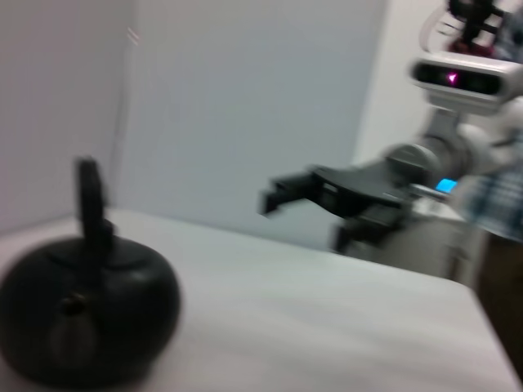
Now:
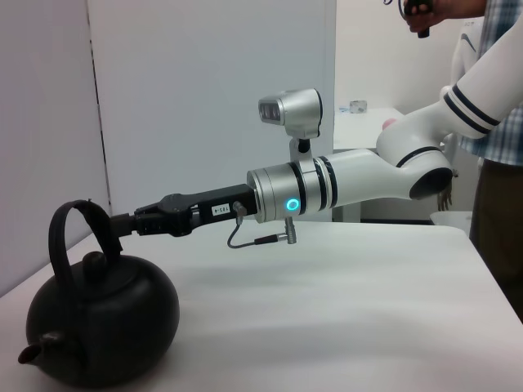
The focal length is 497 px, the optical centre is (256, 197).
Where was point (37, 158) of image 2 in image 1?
[44, 120]
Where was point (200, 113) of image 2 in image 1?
[220, 117]
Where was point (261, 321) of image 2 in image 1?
[236, 323]
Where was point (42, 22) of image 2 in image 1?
out of view
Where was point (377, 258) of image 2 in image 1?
[375, 294]
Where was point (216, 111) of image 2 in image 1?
[236, 117]
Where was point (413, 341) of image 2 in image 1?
[399, 376]
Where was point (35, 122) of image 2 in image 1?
[52, 83]
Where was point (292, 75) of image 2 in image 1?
[320, 95]
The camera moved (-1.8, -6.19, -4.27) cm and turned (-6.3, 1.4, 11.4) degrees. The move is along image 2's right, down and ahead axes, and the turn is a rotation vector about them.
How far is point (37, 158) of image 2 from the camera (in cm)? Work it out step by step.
Same point in image 1: (44, 120)
Lens distortion: small
With the camera's turn undone = (44, 120) rotated by (6.3, -1.4, -11.4) degrees = (8, 109)
Disparity in y = 109 - 158 = -49 px
Pixels from centre = 109 - 197 = -88 px
Depth = (focal length * move down - pixels from centre * move ahead) / disparity = (497 * (-6.19) - (-88) * (-4.27)) / (-49) = (-3076.43 - 375.76) / (-49) = -3452.19 / (-49) = 70.5 cm
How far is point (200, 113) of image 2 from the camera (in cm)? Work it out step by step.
Same point in image 1: (220, 117)
Lens distortion: small
With the camera's turn undone = (220, 117) rotated by (6.3, -1.4, -11.4) degrees = (186, 70)
Disparity in y = 70 - 113 = -43 px
Pixels from centre = 70 - 197 = -127 px
Depth = (focal length * move down - pixels from centre * move ahead) / disparity = (497 * (-6.19) - (-127) * (-4.27)) / (-43) = (-3076.43 - 542.29) / (-43) = -3618.72 / (-43) = 84.2 cm
